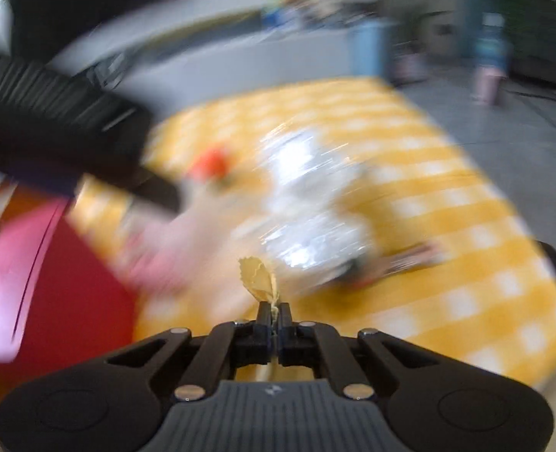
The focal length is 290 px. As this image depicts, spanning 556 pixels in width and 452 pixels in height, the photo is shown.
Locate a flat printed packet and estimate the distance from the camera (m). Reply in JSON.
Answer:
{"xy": [406, 259], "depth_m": 0.209}

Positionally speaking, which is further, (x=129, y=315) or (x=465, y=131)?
(x=465, y=131)

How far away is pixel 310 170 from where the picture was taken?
0.185m

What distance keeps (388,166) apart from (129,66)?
5.810 ft

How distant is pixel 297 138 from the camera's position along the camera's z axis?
19.6cm

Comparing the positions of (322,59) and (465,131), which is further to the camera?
(322,59)

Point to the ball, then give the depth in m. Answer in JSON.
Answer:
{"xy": [210, 163], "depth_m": 0.291}

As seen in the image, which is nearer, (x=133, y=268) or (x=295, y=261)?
(x=295, y=261)

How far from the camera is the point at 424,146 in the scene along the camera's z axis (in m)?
0.317

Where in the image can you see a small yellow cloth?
(257, 279)

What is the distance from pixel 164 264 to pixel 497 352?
27.2 cm

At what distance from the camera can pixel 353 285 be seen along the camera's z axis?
0.211 m

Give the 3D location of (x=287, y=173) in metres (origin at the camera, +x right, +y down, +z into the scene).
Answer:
(0.006, -0.036, 0.193)

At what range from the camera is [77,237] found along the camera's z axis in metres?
0.167

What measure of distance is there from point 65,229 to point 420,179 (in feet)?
1.061

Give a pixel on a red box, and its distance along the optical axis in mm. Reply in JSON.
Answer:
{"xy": [42, 282], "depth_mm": 121}

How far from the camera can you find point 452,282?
19.8 centimetres

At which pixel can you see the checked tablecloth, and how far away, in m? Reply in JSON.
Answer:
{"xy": [472, 213], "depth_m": 0.240}

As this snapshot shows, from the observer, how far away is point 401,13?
1300 millimetres

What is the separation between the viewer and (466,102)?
1217mm

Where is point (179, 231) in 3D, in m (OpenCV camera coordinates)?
(-0.084, 0.004, 0.236)

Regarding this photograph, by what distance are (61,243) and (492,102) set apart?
1798mm
